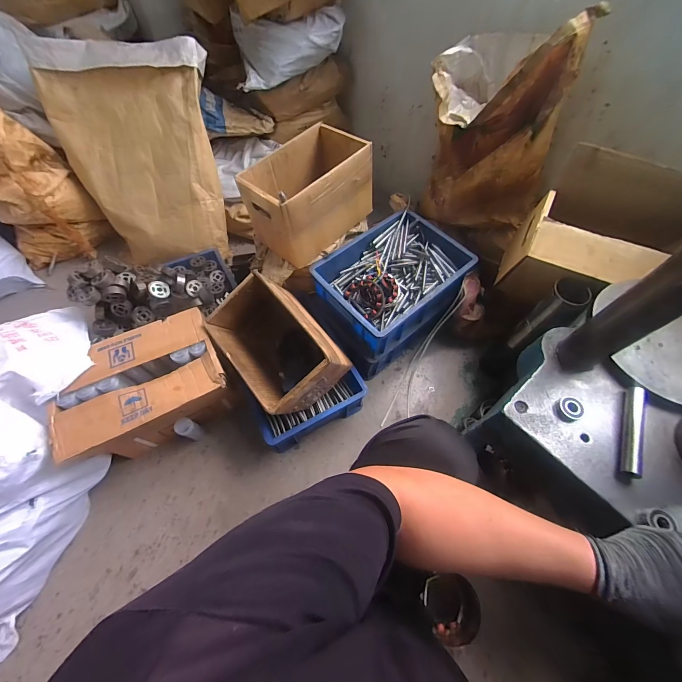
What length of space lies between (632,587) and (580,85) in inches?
42.47

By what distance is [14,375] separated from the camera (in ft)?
2.23

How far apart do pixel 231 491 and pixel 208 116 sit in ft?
4.24

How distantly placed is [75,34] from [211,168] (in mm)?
686

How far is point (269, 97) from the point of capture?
115.8 centimetres

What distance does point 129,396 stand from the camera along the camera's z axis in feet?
2.42

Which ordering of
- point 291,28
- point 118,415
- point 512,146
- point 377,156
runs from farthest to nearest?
point 377,156 → point 291,28 → point 512,146 → point 118,415

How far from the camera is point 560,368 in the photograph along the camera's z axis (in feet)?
1.89

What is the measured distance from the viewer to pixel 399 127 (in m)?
1.26

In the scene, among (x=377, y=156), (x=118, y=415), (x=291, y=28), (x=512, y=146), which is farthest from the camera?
(x=377, y=156)

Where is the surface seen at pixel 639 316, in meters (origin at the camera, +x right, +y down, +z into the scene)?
(0.424, -0.035, 0.448)

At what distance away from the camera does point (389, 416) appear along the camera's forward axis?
99.6 cm

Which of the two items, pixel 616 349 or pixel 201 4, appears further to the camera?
pixel 201 4

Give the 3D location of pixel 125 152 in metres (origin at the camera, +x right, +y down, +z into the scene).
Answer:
(-0.736, -0.645, 1.077)

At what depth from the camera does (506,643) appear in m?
0.71

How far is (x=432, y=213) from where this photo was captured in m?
1.10

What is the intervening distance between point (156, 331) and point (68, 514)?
0.50m

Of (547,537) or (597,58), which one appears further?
(597,58)

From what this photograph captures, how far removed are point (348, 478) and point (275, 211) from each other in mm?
639

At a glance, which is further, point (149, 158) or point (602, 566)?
point (149, 158)

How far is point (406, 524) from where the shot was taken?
33.8cm

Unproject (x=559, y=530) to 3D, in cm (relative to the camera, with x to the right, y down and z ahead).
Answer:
(24.8, 21.5, 35.7)

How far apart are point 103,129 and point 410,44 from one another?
3.498 feet
